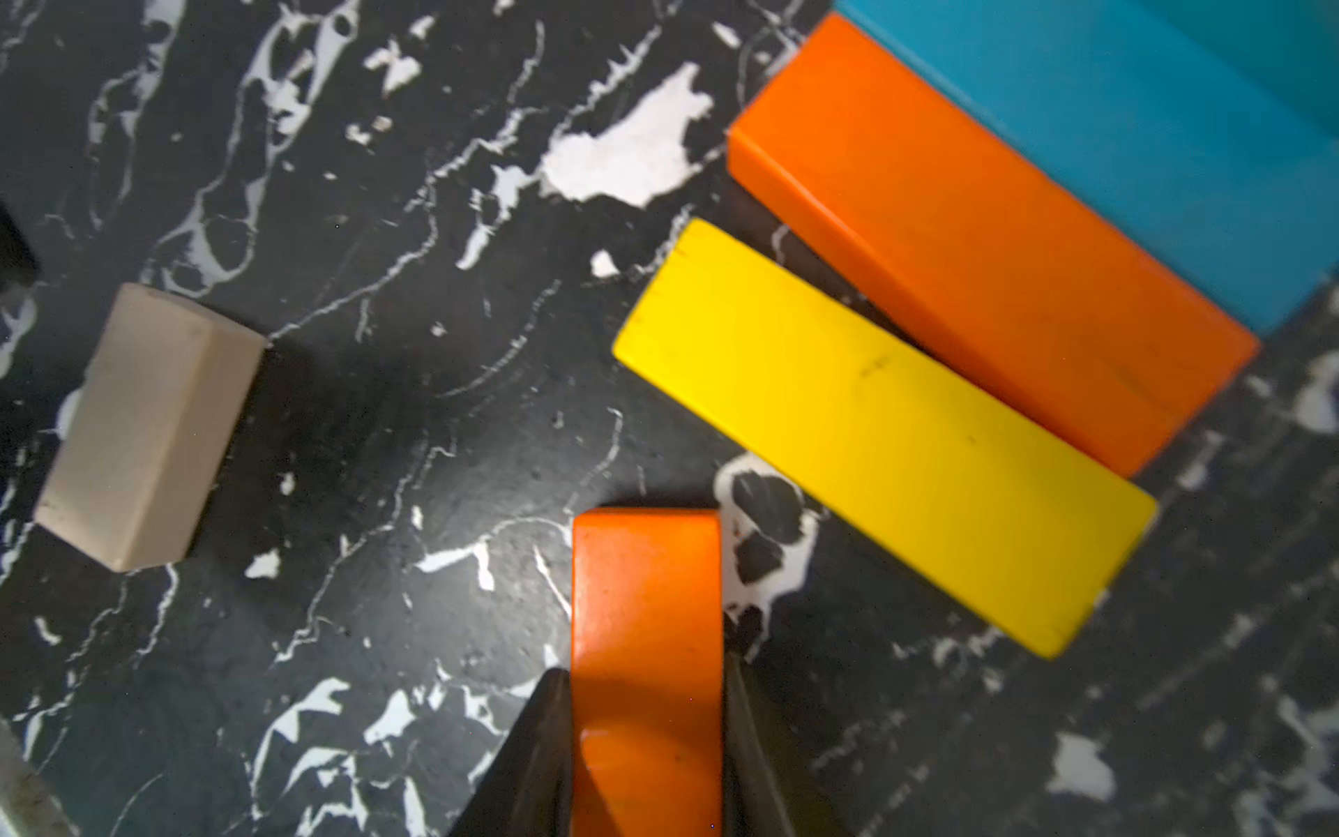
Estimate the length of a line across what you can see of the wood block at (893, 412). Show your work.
True size ≈ 3.0 cm
Edge pixels: (830, 508), (930, 358)
Size in pixels = √((930 - 830)² + (508 - 358)²) = 180 px
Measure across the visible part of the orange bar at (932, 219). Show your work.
True size ≈ 8.8 cm
Edge pixels: (765, 90), (1189, 419)
Size in pixels = √((1189 - 765)² + (419 - 90)²) = 537 px
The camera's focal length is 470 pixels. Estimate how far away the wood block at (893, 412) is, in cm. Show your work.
Depth = focal length · true size / size in pixels = 470 · 3.0 / 180 = 7.8 cm
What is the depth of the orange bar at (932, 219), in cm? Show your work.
Depth = focal length · true size / size in pixels = 470 · 8.8 / 537 = 7.7 cm
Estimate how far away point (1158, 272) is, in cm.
7.7
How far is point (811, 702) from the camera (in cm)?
9.3
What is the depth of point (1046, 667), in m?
0.09
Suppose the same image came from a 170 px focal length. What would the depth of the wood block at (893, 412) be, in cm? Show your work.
Depth = focal length · true size / size in pixels = 170 · 3.0 / 180 = 2.8 cm
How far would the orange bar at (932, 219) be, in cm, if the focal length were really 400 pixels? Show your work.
Depth = focal length · true size / size in pixels = 400 · 8.8 / 537 = 6.6 cm
